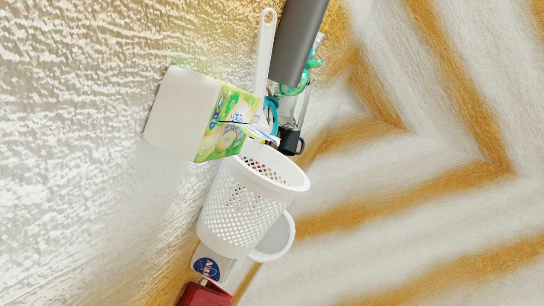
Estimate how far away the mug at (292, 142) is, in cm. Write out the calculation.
Opposite edges: (290, 129), (290, 156)
Real size ≈ 8.3 cm
Apparent size = 156 - 129 = 27 px
Focal length ≈ 390 px
Distance from the camera = focal length × real size / apparent size = 390 × 8.3 / 27 = 119.9 cm
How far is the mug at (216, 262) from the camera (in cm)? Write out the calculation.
Opposite edges: (193, 254), (230, 272)
Real size ≈ 10.2 cm
Apparent size = √((230 - 193)² + (272 - 254)²) = 41 px
Distance from the camera = focal length × real size / apparent size = 390 × 10.2 / 41 = 97.0 cm
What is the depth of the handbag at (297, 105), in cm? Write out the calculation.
Opposite edges: (312, 80), (298, 130)
Real size ≈ 14.5 cm
Apparent size = √((312 - 298)² + (130 - 80)²) = 52 px
Distance from the camera = focal length × real size / apparent size = 390 × 14.5 / 52 = 108.8 cm
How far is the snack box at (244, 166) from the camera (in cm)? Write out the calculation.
Opposite edges: (240, 152), (271, 189)
Real size ≈ 13.1 cm
Apparent size = √((271 - 240)² + (189 - 152)²) = 48 px
Distance from the camera = focal length × real size / apparent size = 390 × 13.1 / 48 = 106.4 cm
